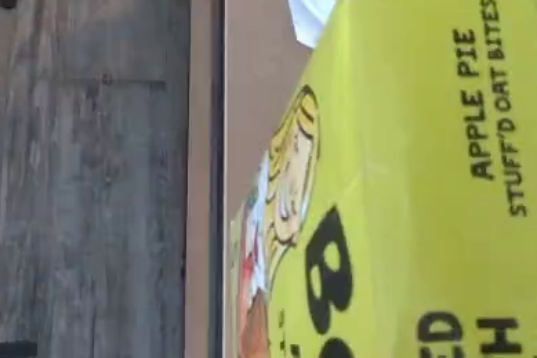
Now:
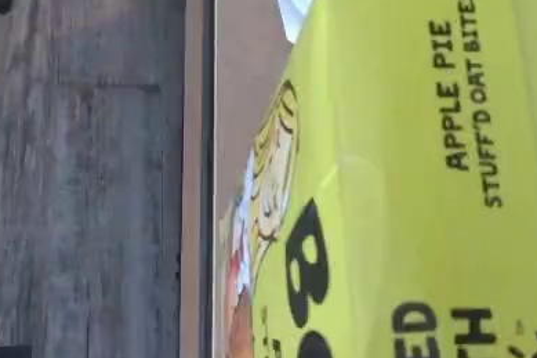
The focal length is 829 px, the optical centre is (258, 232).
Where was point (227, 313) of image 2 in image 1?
[239, 314]
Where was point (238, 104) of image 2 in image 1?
[250, 105]
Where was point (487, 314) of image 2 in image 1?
[513, 324]
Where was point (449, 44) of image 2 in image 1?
[473, 52]
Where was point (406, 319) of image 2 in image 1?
[432, 329]
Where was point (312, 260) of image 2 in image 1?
[334, 267]
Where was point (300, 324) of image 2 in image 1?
[321, 330]
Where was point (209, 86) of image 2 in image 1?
[220, 86]
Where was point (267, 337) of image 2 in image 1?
[284, 342]
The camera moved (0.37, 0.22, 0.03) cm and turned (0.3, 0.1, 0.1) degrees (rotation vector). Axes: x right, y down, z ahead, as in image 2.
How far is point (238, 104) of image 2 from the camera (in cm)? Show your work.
Same point in image 1: (250, 105)
Lens distortion: small
Without the rotation = (250, 105) rotated by (-0.3, -0.1, -0.1) degrees = (248, 109)
Parallax in x = 248 − 238 = 10 px
Pixels from centre = 248 − 258 = -10 px
Depth = (focal length × move right − pixels from centre × move ahead) / parallax = (829 × 0.37 − (-10) × 0.03) / 10 = (306.73 − (-0.3)) / 10 = 307.03 / 10 = 30.7 cm
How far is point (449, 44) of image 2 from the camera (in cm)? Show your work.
Same point in image 1: (473, 52)
Lens distortion: small
Without the rotation = (473, 52) rotated by (-0.3, -0.1, -0.1) degrees = (471, 56)
Parallax in x = 471 − 449 = 22 px
Pixels from centre = 471 − 258 = 213 px
Depth = (focal length × move right − pixels from centre × move ahead) / parallax = (829 × 0.37 − 213 × 0.03) / 22 = (306.73 − 6.39) / 22 = 300.34 / 22 = 13.7 cm
